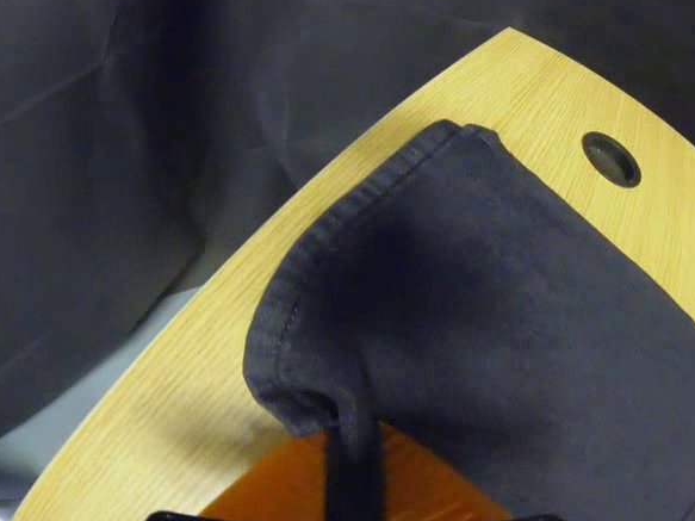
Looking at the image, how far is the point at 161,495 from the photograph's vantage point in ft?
0.378

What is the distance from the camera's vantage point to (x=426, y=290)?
0.166 meters

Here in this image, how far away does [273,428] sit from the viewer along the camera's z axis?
13.5 cm

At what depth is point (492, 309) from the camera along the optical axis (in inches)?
6.48

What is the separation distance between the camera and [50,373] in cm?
72.7

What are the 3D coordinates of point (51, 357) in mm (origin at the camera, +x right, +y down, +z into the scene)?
(-715, 254, 686)

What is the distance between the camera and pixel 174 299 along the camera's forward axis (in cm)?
99.0

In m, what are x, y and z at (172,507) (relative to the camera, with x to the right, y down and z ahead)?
(-0.074, 0.115, 0.114)

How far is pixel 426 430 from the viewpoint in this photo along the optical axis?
0.451 ft

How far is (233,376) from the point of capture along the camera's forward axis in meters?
0.143

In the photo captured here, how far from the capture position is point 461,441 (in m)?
0.135
